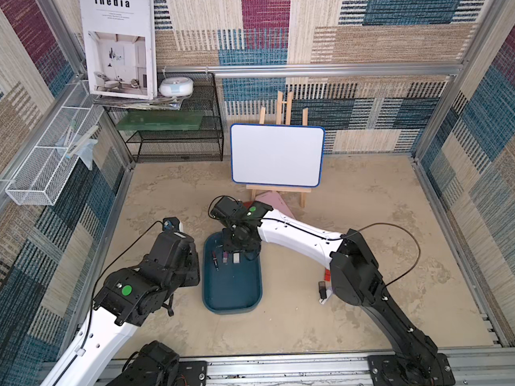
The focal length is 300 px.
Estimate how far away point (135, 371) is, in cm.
60.2
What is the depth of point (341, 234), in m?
0.592
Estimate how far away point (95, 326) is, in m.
0.438
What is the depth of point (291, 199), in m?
1.102
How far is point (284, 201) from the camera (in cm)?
106.4
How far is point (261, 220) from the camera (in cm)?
66.1
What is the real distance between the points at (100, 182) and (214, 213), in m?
0.562
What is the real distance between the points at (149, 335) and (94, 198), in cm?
49.5
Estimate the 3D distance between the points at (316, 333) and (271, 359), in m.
0.138
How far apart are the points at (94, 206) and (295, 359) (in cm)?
79.6
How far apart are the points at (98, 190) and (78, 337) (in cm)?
72.2
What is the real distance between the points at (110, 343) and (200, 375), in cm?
40.3
